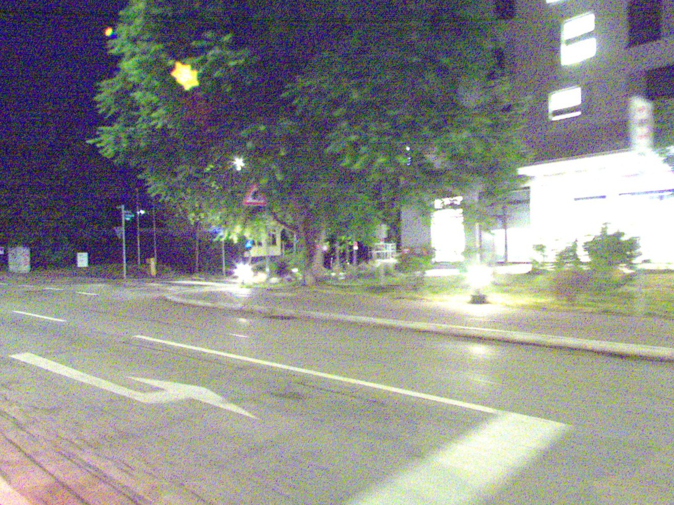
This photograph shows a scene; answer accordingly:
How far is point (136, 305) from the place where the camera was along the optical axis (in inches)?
548

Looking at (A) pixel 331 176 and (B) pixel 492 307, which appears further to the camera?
(A) pixel 331 176

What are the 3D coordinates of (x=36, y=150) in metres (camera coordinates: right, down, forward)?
(-18.94, -6.32, 31.71)

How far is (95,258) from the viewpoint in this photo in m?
47.7

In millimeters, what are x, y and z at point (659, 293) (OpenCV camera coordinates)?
(7606, 938, 11301)

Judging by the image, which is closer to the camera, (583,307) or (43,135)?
(583,307)

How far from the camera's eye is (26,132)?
113ft

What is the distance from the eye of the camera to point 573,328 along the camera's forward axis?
761 cm

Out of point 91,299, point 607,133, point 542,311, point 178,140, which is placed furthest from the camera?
point 607,133

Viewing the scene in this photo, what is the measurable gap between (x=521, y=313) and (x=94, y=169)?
31305 millimetres

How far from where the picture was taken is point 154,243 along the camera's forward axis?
45.4m

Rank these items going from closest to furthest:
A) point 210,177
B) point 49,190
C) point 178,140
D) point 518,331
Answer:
point 518,331 → point 178,140 → point 210,177 → point 49,190

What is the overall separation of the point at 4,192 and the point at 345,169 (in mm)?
27000

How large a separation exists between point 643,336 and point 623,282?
4.65m

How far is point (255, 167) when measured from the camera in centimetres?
1163

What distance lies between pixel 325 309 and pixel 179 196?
624 cm

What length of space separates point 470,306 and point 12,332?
8.80 metres

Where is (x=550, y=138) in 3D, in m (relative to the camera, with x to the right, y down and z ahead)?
(9.33, -4.81, 21.03)

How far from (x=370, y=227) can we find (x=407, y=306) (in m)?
6.82

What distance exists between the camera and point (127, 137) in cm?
1293

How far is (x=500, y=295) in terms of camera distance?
11692 millimetres

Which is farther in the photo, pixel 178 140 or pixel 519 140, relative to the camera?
pixel 178 140

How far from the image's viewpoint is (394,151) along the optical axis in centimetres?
1020
